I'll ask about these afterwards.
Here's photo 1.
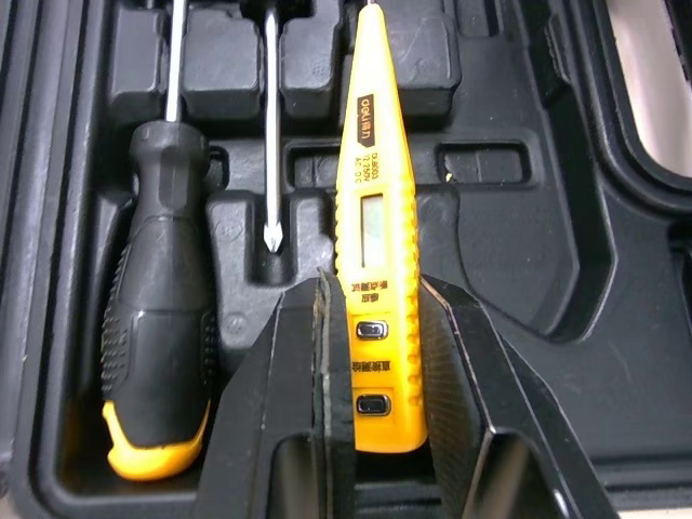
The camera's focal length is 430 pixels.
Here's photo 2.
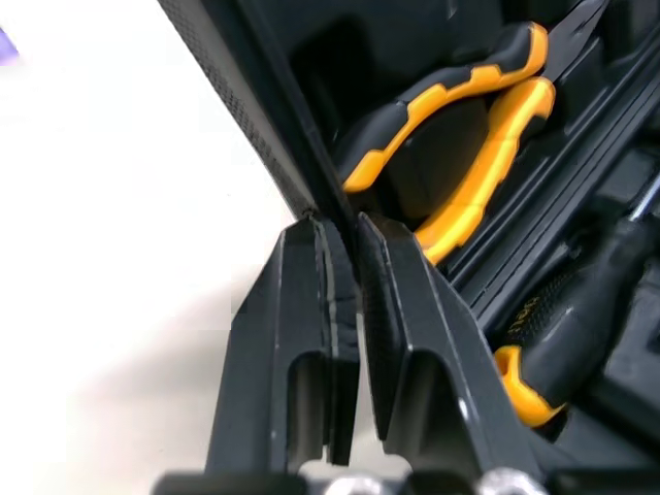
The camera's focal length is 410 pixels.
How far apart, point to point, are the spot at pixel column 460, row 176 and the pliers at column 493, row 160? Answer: 0.4 inches
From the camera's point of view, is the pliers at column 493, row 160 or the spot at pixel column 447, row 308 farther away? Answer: the pliers at column 493, row 160
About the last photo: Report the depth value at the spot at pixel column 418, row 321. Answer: 2.4 inches
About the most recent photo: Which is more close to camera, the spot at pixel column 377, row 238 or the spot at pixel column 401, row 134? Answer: the spot at pixel column 377, row 238
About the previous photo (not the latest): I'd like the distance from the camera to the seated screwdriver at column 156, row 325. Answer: 3.7 inches
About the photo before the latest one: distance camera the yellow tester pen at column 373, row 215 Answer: 3.8 inches
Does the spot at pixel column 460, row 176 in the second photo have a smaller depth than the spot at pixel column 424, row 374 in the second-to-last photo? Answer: no
